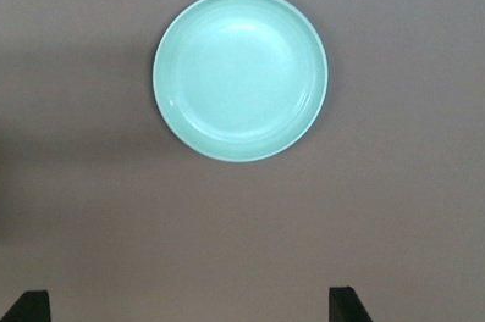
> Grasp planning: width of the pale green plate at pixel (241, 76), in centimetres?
~20.2 centimetres
